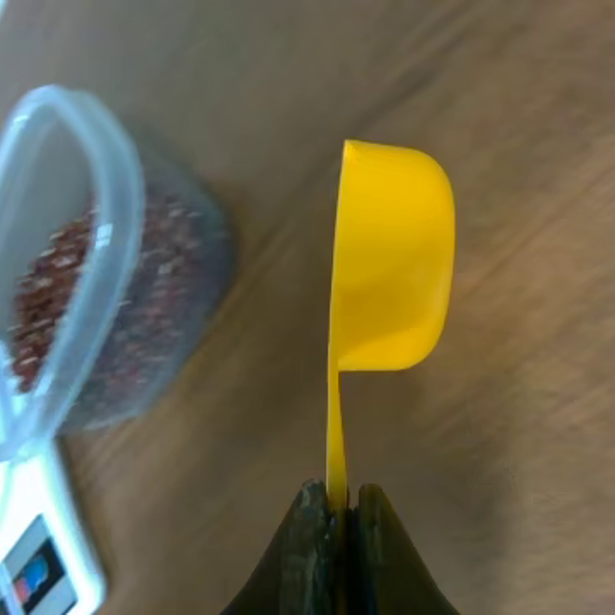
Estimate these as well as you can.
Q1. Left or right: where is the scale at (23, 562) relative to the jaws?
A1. left

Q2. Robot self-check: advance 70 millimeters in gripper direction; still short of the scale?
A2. Yes

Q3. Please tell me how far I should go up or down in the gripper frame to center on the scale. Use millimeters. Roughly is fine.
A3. 204 down

